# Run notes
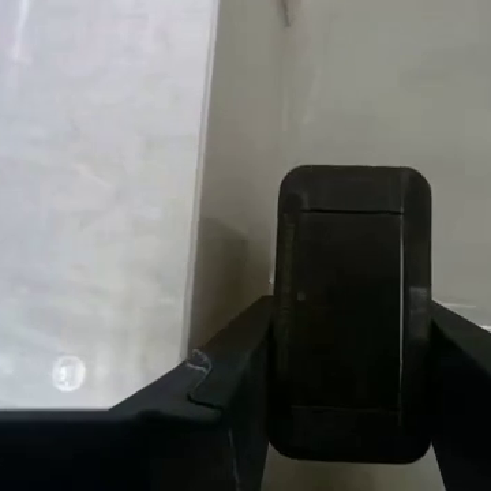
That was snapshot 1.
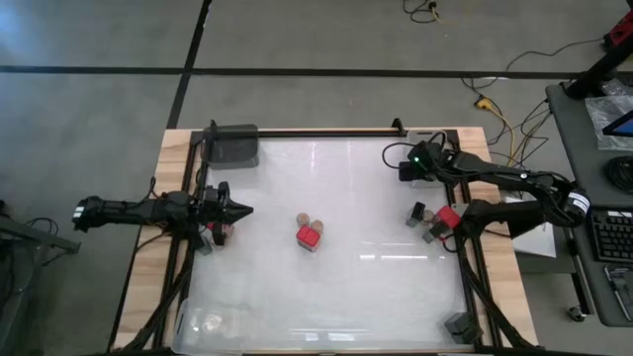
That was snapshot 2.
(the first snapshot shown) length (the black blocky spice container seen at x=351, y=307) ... 0.06 m.
